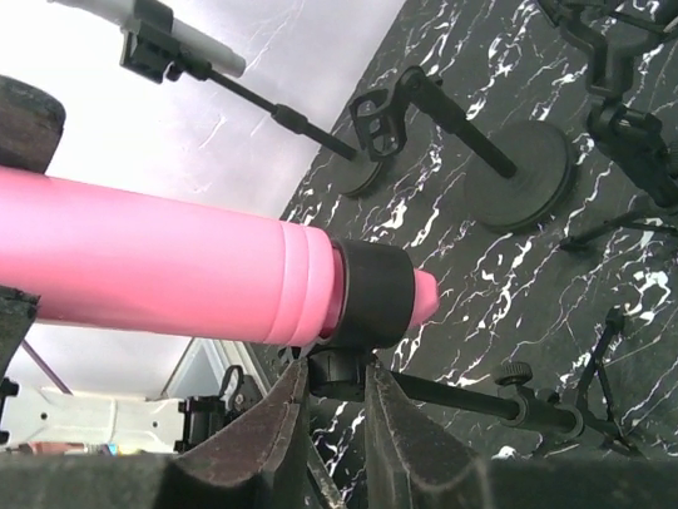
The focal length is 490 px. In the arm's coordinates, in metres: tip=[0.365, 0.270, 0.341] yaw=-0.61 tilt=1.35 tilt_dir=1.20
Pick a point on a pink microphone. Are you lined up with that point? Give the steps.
Pink microphone: at (119, 260)
Spot straight below the gripper: (339, 371)
Offset right in the image ≈ 0.010 m (measured parallel to the ground, though from here the point appears left of the landing spot)
Offset up in the image ≈ 0.008 m
Image right, in the arm's axes = (cos(yaw), sin(yaw)) = (cos(-0.61), sin(-0.61)) = (0.820, -0.573)
Image up, in the arm's axes = (-sin(yaw), cos(yaw)) = (0.573, 0.820)
Move = offset right × image right + offset up × image up = 0.010 × (0.820, -0.573) + 0.008 × (0.573, 0.820) = (0.013, 0.001) m
New position = tip + move = (0.365, 0.270) + (0.013, 0.001) = (0.378, 0.271) m
Distance to move = √(0.013² + 0.001²) = 0.013 m
Lined up (within 0.02 m)? 0.013 < 0.02, so yes
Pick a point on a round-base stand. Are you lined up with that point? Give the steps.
Round-base stand: at (514, 203)
Spot straight below the gripper: (339, 371)
Offset right in the image ≈ -0.072 m (measured parallel to the ground, though from here the point appears right of the landing spot)
Offset up in the image ≈ 0.234 m
Image right, in the arm's axes = (cos(yaw), sin(yaw)) = (cos(-0.61), sin(-0.61)) = (0.820, -0.573)
Image up, in the arm's axes = (-sin(yaw), cos(yaw)) = (0.573, 0.820)
Move = offset right × image right + offset up × image up = -0.072 × (0.820, -0.573) + 0.234 × (0.573, 0.820) = (0.075, 0.233) m
New position = tip + move = (0.365, 0.270) + (0.075, 0.233) = (0.440, 0.503) m
Distance to move = √(0.075² + 0.233²) = 0.245 m
Lined up (within 0.02 m)? 0.245 ≥ 0.02, so no
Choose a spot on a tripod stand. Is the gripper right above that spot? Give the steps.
Tripod stand: at (625, 134)
Spot straight below the gripper: (339, 371)
Offset right in the image ≈ 0.065 m
Offset up in the image ≈ 0.126 m
Image right, in the arm's axes = (cos(yaw), sin(yaw)) = (cos(-0.61), sin(-0.61)) = (0.820, -0.573)
Image up, in the arm's axes = (-sin(yaw), cos(yaw)) = (0.573, 0.820)
Move = offset right × image right + offset up × image up = 0.065 × (0.820, -0.573) + 0.126 × (0.573, 0.820) = (0.125, 0.066) m
New position = tip + move = (0.365, 0.270) + (0.125, 0.066) = (0.490, 0.336) m
Distance to move = √(0.125² + 0.066²) = 0.141 m
Lined up (within 0.02 m)? 0.141 ≥ 0.02, so no
